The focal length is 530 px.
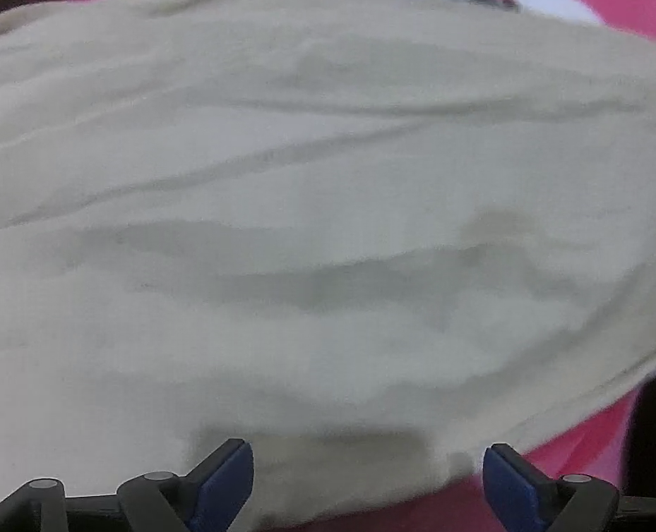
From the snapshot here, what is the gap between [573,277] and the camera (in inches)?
8.37

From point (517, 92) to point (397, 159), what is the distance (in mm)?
72

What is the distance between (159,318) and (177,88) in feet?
0.35

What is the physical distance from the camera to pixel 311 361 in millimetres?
201

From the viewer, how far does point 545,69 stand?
0.784 ft

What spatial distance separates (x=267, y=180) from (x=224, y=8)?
0.10 m

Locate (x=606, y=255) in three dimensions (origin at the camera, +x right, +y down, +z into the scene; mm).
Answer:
(125, -8, 216)

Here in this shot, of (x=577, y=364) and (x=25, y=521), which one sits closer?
(x=25, y=521)

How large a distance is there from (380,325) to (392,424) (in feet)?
0.13

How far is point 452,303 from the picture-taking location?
0.685 feet

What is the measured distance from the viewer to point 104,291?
0.20 m

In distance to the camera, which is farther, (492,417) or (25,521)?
(492,417)

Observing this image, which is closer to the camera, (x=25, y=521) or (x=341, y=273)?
(x=25, y=521)

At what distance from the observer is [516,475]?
0.10 meters

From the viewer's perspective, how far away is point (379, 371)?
20.1cm

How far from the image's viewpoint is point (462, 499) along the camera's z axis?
193 mm

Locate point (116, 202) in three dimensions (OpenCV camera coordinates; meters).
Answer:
(-0.091, -0.029, 0.215)

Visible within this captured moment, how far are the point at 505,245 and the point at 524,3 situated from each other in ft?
0.50

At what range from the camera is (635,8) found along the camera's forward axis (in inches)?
10.53

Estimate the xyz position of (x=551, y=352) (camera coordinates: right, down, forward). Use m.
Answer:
(0.095, 0.035, 0.209)

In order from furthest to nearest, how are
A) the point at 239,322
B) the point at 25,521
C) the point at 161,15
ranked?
the point at 161,15, the point at 239,322, the point at 25,521

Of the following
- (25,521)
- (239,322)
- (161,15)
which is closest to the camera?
(25,521)

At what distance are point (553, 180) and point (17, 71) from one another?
10.70 inches
